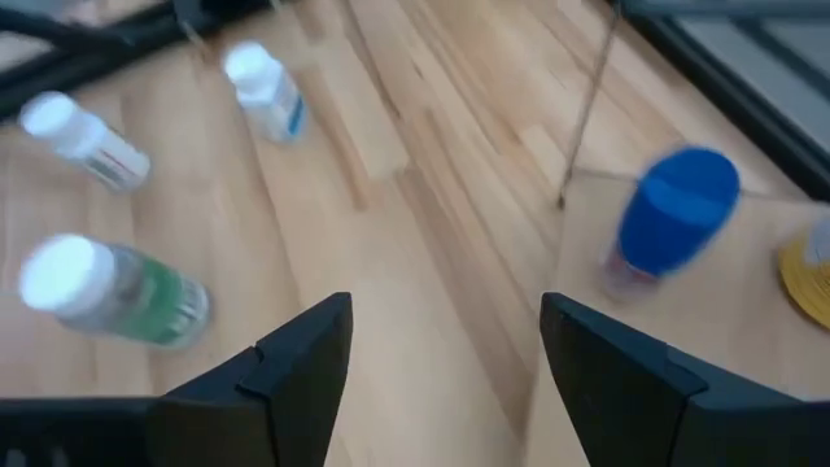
Compared with the cap located at (68,273), the jaws are further to the right in the image.
On the horizontal axis of the image, the gripper is positioned relative to the white-capped medicine bottle located at (110,292) on the right.
